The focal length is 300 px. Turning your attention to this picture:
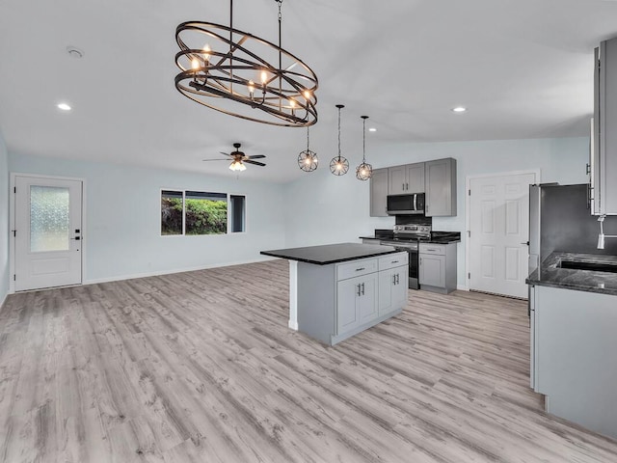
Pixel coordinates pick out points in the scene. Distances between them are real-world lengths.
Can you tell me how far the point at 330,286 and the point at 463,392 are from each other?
4.45 feet

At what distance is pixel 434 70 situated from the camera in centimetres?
262

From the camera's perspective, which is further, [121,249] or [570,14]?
[121,249]

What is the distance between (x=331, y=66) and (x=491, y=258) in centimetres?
408

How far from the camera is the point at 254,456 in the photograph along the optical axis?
1.62 m

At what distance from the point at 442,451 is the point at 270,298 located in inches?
134

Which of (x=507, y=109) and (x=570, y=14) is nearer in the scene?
(x=570, y=14)

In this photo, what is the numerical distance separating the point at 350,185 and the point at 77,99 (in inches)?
206

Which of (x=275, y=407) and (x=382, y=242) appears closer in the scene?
(x=275, y=407)

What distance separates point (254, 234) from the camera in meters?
8.45

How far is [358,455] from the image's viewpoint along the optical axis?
162 centimetres

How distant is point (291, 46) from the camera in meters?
2.37

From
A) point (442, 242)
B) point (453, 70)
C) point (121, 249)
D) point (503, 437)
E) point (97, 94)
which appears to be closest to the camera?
point (503, 437)

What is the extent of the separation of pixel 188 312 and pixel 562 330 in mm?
3943

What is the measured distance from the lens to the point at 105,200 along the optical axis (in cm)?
591

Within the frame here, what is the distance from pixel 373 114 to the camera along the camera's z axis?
4.01m

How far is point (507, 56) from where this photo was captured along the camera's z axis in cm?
227

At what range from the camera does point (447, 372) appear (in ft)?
8.14

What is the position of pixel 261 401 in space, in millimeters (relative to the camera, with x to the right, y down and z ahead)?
(-330, 1200, 2105)

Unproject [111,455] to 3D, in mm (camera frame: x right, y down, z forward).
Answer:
(-1066, 1212, 1614)

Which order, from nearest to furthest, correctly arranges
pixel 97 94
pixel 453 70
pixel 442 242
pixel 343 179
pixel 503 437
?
pixel 503 437
pixel 453 70
pixel 97 94
pixel 442 242
pixel 343 179

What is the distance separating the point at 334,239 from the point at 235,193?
289 cm

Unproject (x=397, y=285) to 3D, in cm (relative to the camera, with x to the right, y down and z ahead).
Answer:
(113, 69, 379)
